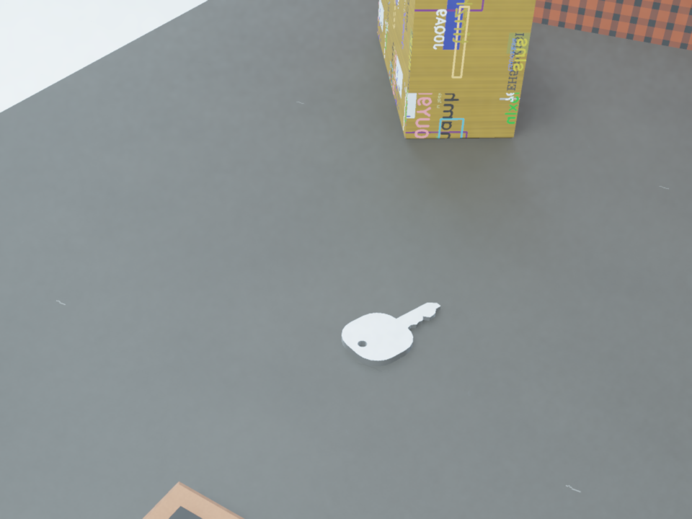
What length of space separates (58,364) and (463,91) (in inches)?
10.47

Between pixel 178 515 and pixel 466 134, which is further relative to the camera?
pixel 466 134

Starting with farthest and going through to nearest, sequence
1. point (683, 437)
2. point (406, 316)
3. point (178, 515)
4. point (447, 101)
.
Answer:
1. point (447, 101)
2. point (406, 316)
3. point (683, 437)
4. point (178, 515)

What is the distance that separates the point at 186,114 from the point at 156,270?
0.157 metres

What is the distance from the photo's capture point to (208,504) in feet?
0.836

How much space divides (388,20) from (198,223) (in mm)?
224

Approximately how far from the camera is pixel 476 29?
44.3cm

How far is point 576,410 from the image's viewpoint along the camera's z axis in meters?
0.310

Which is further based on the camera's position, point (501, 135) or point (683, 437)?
point (501, 135)

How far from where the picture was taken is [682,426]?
0.999ft

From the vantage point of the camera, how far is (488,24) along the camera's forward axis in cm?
44.2

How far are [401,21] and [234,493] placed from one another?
30.9 centimetres

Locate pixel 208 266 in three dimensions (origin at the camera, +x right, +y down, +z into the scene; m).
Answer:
(-0.063, 0.003, 0.377)

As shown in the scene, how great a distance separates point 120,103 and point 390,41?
0.583ft

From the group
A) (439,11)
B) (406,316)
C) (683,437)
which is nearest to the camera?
(683,437)

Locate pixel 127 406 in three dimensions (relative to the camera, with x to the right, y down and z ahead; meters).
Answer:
(-0.082, 0.055, 0.306)

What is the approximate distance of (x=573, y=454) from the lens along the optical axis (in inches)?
11.51

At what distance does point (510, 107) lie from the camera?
18.58 inches

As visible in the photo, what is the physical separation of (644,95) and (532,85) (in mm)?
72

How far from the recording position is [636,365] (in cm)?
33.0

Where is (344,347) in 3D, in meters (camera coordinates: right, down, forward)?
(0.000, 0.036, 0.334)

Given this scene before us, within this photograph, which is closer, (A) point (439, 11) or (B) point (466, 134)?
(A) point (439, 11)

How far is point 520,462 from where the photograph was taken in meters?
0.289
